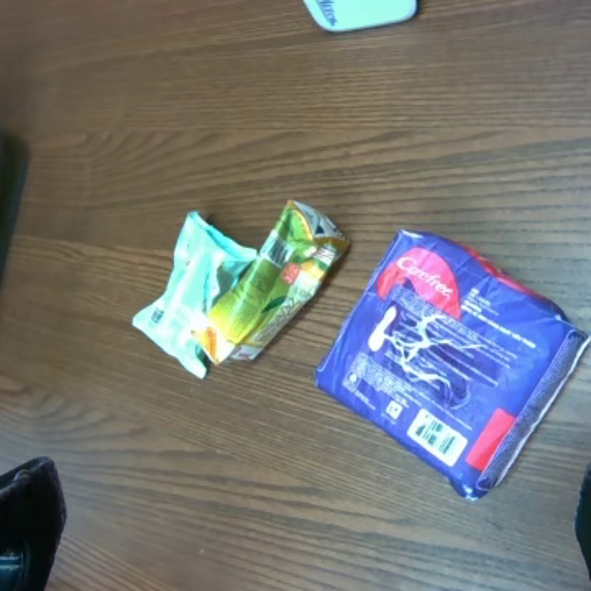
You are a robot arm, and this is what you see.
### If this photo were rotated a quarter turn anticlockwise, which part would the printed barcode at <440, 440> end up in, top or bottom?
top

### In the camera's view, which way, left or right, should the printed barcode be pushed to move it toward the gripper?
left

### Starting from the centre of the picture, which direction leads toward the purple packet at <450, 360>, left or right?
right

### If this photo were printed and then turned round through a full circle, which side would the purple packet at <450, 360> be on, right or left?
right

